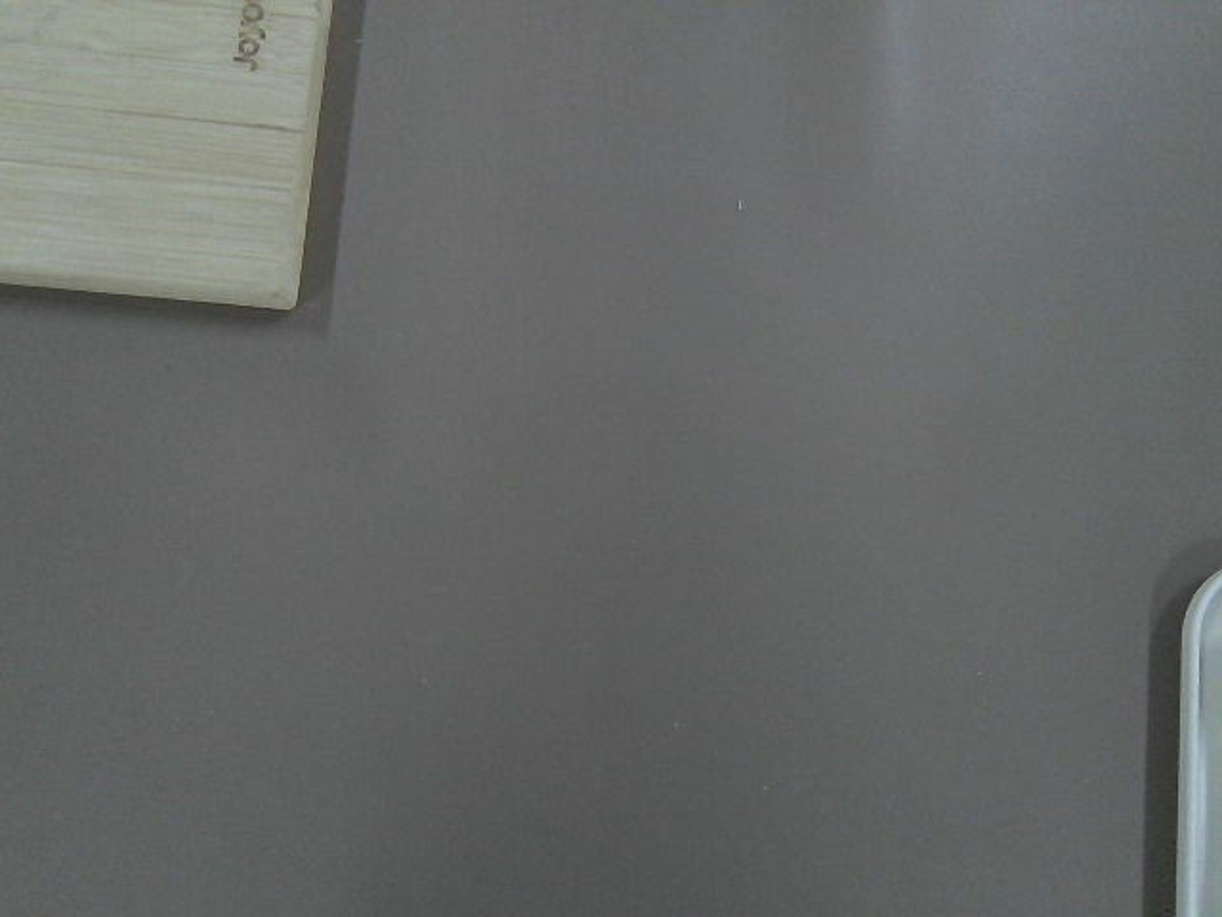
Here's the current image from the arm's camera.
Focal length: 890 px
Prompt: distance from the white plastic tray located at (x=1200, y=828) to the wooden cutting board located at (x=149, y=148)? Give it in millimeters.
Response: ~481 mm

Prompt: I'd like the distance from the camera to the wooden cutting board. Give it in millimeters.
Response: ~329 mm

